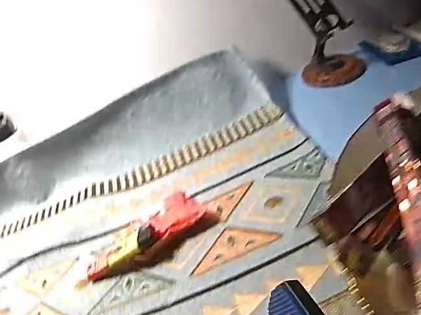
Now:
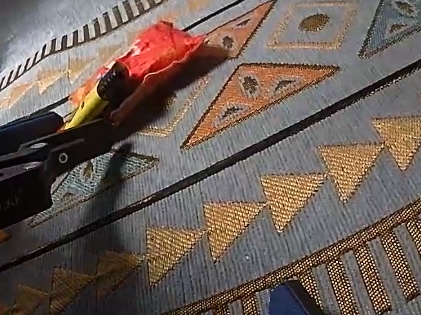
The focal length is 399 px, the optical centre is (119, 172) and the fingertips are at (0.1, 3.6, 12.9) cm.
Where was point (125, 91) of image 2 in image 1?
[154, 239]
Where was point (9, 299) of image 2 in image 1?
out of view
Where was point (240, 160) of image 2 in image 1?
[222, 285]
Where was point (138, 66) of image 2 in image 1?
[164, 223]
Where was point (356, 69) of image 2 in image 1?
[292, 235]
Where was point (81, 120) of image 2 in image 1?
[125, 255]
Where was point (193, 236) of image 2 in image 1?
out of view
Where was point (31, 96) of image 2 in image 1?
[81, 227]
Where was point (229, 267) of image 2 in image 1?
out of view
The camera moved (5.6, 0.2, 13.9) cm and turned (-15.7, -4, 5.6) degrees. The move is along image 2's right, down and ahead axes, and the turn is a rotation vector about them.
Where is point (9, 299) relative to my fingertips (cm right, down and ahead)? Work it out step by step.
Same point in image 1: out of view, so can't triangulate
Estimated depth ≈ 19.5 cm
Right of the camera ≈ -5.7 cm
Down from the camera ≈ 6.6 cm
From the fingertips = (right, down, depth) - fingertips = (-5.7, 6.6, 19.5) - (0.1, 3.6, 12.9) = (-5.8, 3.0, 6.6) cm
If I closed now, would that point be between the fingertips? no
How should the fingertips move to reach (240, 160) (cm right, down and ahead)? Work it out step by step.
Same point in image 1: (222, 285)
Lens distortion: too large to triangulate
Estimated depth ≈ 16.6 cm
Right of the camera ≈ 5.2 cm
Down from the camera ≈ -0.5 cm
From the fingertips = (right, down, depth) - fingertips = (5.2, -0.5, 16.6) - (0.1, 3.6, 12.9) = (5.1, -4.1, 3.7) cm
If I closed now, would that point be between the fingertips? no
